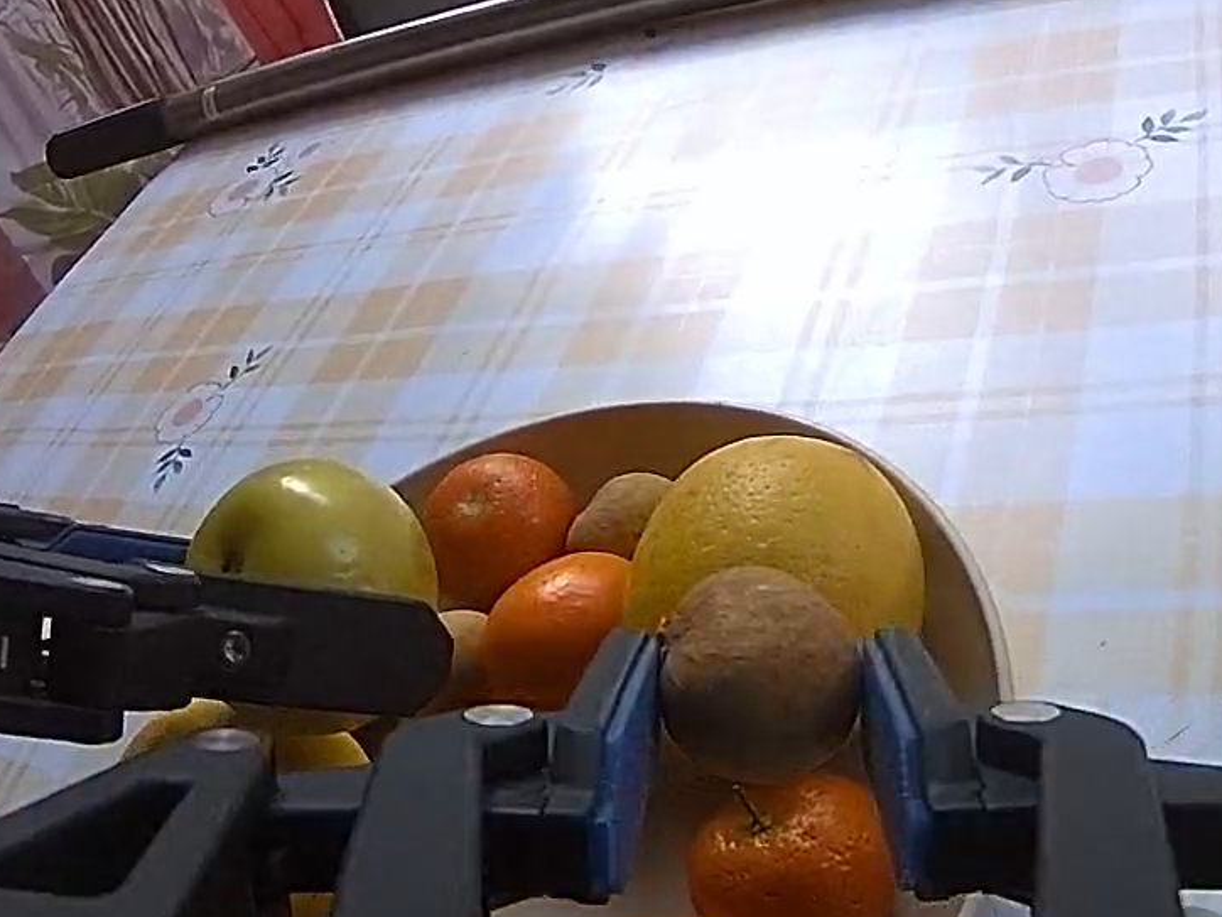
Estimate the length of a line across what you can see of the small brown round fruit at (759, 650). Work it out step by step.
Real size ≈ 2.4 cm
Edge pixels: (755, 781), (763, 568)
Size in the image = sqrt((763 - 755)^2 + (781 - 568)^2) = 213 px
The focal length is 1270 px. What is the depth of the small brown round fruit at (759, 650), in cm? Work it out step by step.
Distance = focal length * real size / size in the image = 1270 * 2.4 / 213 = 14.3 cm
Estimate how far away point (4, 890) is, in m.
0.066
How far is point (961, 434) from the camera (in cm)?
29.0
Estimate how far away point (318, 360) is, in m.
0.420
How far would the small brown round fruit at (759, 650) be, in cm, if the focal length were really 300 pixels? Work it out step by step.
Distance = focal length * real size / size in the image = 300 * 2.4 / 213 = 3.4 cm
